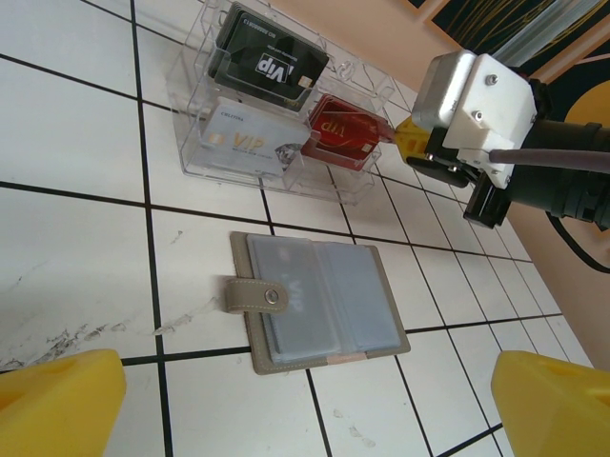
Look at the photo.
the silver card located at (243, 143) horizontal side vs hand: left
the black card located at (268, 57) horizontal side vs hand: left
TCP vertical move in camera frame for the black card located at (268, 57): up
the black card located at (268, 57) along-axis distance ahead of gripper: 244 millimetres
